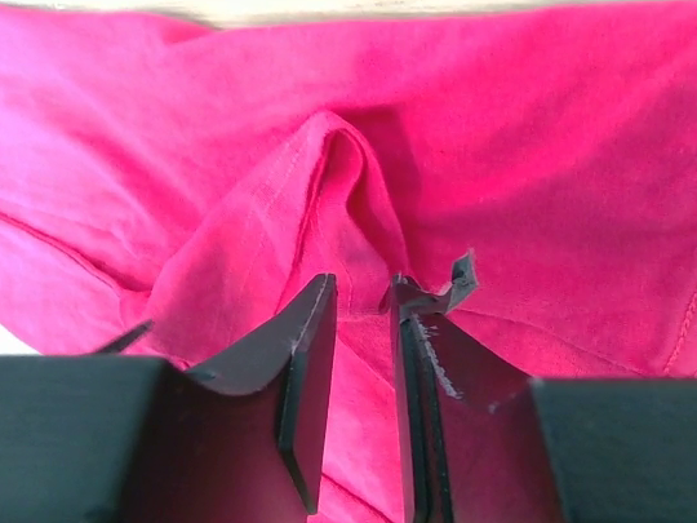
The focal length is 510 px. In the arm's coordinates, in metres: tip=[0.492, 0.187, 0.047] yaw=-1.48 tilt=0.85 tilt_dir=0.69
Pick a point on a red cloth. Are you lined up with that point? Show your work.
Red cloth: at (160, 169)
Going straight down, the gripper lands at: (382, 279)
Gap right in the image ≈ -0.117 m
Gap up in the image ≈ 0.028 m
Image right, in the arm's axes = (cos(yaw), sin(yaw)) = (cos(-1.48), sin(-1.48)) = (0.091, -0.996)
Image up, in the arm's axes = (-sin(yaw), cos(yaw)) = (0.996, 0.091)
Move = gap right × image right + gap up × image up = -0.117 × (0.091, -0.996) + 0.028 × (0.996, 0.091) = (0.017, 0.119) m
Target = tip + move = (0.492, 0.187) + (0.017, 0.119) = (0.509, 0.306) m
Distance to move = √(0.017² + 0.119²) = 0.120 m
Lined up (within 0.02 m)? 0.120 ≥ 0.02, so no
